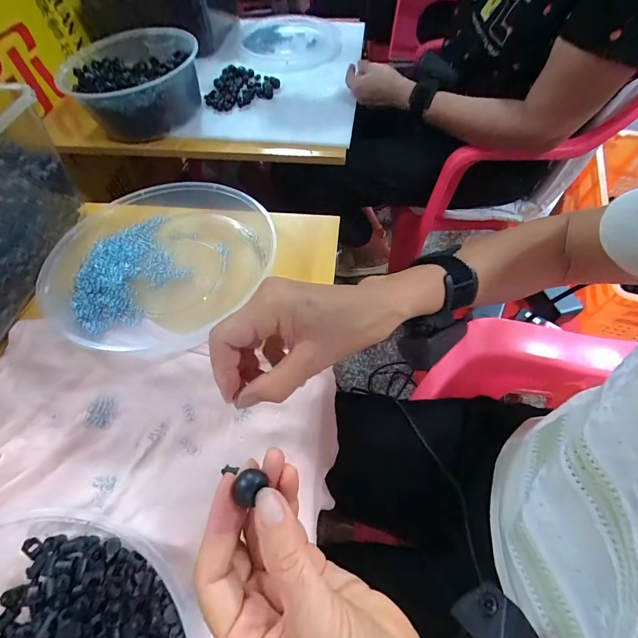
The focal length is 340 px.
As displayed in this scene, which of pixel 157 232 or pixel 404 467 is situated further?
pixel 404 467

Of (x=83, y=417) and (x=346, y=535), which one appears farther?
(x=346, y=535)

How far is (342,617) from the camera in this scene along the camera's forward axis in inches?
5.84

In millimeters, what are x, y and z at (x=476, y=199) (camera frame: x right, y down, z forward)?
(312, -238, 668)

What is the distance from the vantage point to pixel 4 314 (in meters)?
0.331

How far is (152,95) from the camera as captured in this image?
52.8 cm

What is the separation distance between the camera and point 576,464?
23.5cm

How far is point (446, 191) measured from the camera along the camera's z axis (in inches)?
25.29

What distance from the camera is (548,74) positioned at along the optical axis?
446mm

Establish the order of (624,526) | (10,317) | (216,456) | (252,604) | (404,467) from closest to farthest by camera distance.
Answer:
(252,604) < (624,526) < (216,456) < (10,317) < (404,467)

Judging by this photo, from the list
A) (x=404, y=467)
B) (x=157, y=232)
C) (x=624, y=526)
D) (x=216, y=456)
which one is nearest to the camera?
(x=624, y=526)

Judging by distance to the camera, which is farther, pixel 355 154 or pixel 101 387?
pixel 355 154

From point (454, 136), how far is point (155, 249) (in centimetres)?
48.4

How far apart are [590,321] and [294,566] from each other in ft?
2.646

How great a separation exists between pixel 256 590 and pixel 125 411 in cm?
19.4

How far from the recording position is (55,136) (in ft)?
2.158

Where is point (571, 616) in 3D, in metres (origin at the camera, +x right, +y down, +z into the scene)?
(0.176, 0.208, 0.239)

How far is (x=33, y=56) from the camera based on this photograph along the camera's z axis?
0.590 m

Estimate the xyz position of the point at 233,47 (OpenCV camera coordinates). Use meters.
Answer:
(-0.177, -0.562, 0.687)

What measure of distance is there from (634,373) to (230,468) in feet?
0.963

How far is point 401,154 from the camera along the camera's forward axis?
0.582 meters

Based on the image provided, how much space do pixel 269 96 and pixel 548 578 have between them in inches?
30.51

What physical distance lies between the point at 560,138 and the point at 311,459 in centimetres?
58.1
